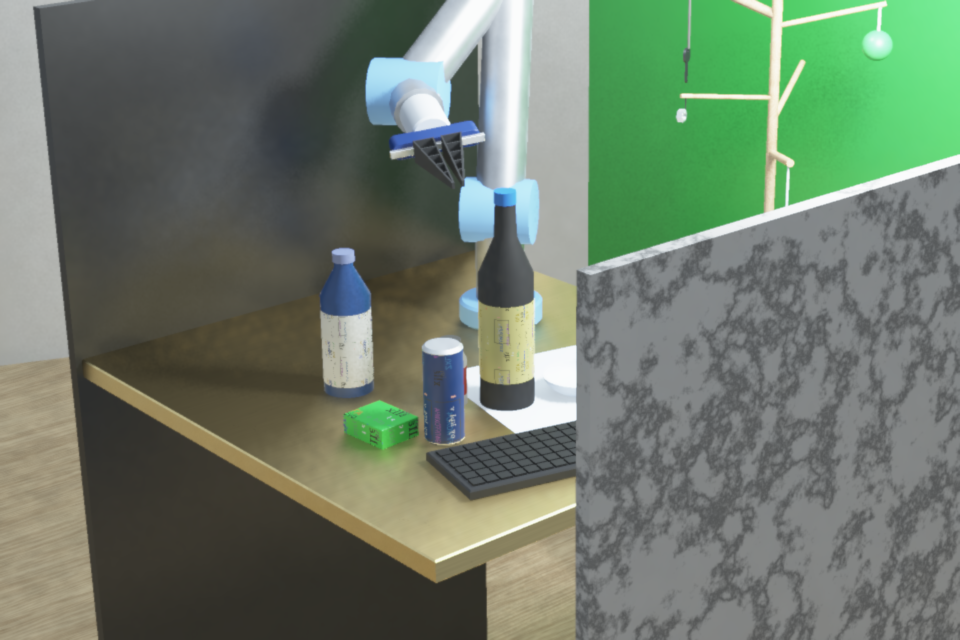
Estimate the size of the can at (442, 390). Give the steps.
Physical size ≈ 14.0 cm
Edge pixels: (442, 338), (444, 445)
Apparent size = √((444 - 442)² + (445 - 338)²) = 107 px
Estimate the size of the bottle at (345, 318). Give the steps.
Physical size ≈ 21.0 cm
Edge pixels: (343, 248), (349, 397)
Apparent size = √((349 - 343)² + (397 - 248)²) = 149 px
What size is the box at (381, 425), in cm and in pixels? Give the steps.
Physical size ≈ 8.9 cm
Edge pixels: (349, 412), (410, 437)
Apparent size = √((410 - 349)² + (437 - 412)²) = 66 px
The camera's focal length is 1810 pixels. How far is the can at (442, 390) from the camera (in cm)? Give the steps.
Distance from the camera = focal length · physical size / apparent size = 1810 · 14.0 / 107 = 236.8 cm
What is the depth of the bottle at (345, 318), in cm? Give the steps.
Distance from the camera = focal length · physical size / apparent size = 1810 · 21.0 / 149 = 255.1 cm
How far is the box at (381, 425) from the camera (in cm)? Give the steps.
Distance from the camera = focal length · physical size / apparent size = 1810 · 8.9 / 66 = 244.1 cm
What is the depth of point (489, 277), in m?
2.40
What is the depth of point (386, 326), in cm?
277.4
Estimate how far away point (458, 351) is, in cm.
231.8
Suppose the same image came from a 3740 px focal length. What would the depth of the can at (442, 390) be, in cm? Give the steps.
Distance from the camera = focal length · physical size / apparent size = 3740 · 14.0 / 107 = 489.3 cm
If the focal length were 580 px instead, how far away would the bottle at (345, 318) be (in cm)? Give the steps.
Distance from the camera = focal length · physical size / apparent size = 580 · 21.0 / 149 = 81.7 cm
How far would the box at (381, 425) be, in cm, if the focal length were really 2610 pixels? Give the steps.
Distance from the camera = focal length · physical size / apparent size = 2610 · 8.9 / 66 = 352.0 cm
